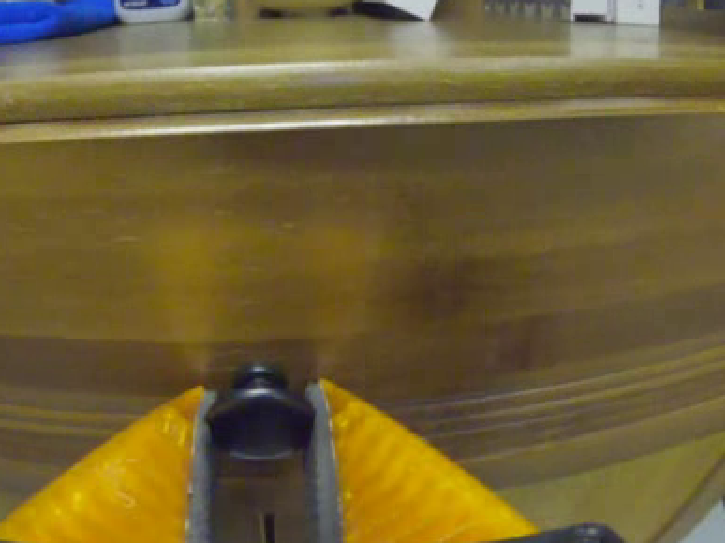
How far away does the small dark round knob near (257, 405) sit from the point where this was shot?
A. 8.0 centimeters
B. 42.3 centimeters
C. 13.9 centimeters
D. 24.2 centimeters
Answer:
C.
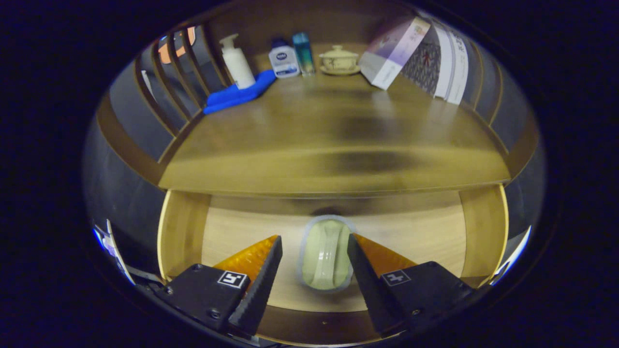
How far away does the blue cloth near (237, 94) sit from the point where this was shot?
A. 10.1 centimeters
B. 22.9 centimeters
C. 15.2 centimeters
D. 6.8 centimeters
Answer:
B.
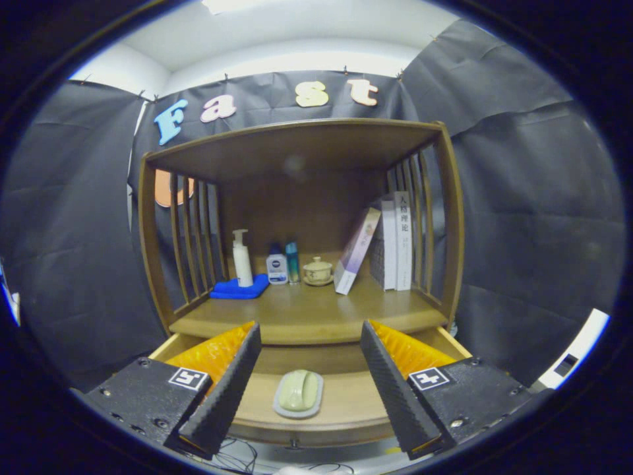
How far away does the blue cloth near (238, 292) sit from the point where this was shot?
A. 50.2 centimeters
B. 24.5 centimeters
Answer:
A.
